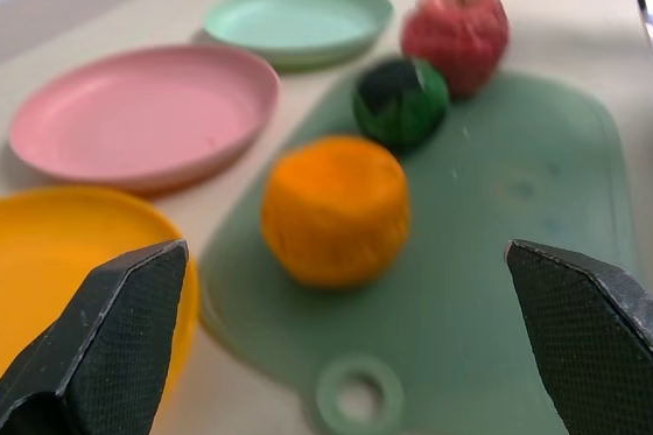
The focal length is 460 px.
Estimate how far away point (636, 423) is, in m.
0.064
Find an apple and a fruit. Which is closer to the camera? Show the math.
Apple: at (457, 28), depth ~ 30.7 cm
Fruit: at (335, 203), depth ~ 18.7 cm
Comparison: 18.7 < 30.7
Answer: fruit
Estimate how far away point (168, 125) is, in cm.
34.3
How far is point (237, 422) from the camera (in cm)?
17.6
